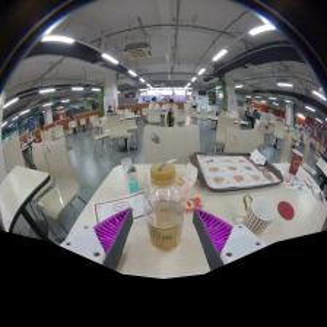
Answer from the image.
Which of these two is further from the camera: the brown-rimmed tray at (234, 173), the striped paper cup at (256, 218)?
the brown-rimmed tray

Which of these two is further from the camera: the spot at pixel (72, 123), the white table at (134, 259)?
the spot at pixel (72, 123)

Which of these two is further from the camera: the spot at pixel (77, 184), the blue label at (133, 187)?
the spot at pixel (77, 184)

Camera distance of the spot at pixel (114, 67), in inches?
145 inches

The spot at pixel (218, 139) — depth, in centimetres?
169 centimetres

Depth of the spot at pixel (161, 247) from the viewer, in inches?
8 inches

